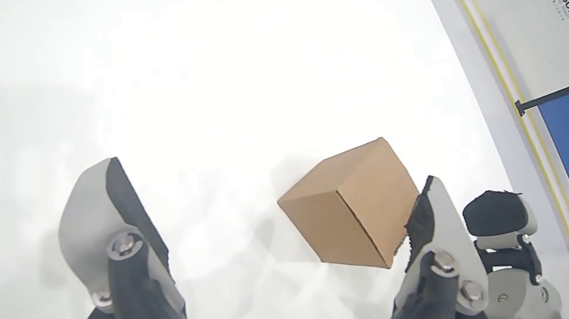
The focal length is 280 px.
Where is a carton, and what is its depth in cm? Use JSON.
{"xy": [349, 210], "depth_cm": 20.7}
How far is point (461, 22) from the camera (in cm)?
233.6
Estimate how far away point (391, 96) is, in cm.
41.5
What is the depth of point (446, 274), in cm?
7.8
